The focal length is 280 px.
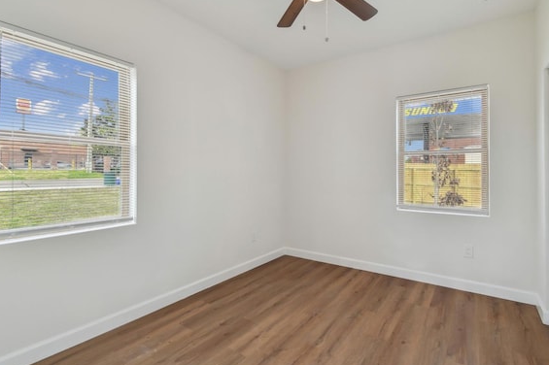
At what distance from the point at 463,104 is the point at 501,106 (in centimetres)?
35

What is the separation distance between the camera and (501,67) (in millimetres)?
2711

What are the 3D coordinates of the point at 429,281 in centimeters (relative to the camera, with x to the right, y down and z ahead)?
(181, 114, 314)

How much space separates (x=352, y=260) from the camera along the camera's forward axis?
3704 millimetres

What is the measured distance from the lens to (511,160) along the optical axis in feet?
8.77

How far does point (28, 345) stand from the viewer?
1.92 metres

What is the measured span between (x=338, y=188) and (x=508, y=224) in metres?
1.88

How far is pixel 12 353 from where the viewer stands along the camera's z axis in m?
1.85

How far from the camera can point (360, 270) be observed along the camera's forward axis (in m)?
3.60

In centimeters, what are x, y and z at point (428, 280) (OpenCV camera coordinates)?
(179, 114, 315)

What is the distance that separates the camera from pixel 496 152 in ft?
9.01

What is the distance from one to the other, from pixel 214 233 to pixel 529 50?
3728 mm

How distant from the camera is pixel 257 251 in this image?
12.6ft

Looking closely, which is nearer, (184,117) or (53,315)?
(53,315)

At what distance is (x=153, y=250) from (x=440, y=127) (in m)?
3.34

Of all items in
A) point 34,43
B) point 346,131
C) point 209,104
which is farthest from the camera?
point 346,131

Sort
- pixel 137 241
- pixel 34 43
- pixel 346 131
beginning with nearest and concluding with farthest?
pixel 34 43 < pixel 137 241 < pixel 346 131

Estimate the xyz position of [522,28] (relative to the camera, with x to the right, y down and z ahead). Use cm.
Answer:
(243, -151, 260)

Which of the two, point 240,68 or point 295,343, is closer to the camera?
point 295,343

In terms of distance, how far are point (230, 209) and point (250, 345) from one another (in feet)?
5.39

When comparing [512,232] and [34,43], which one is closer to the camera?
[34,43]

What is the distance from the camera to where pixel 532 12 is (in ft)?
8.37

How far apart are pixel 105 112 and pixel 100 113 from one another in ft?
0.13
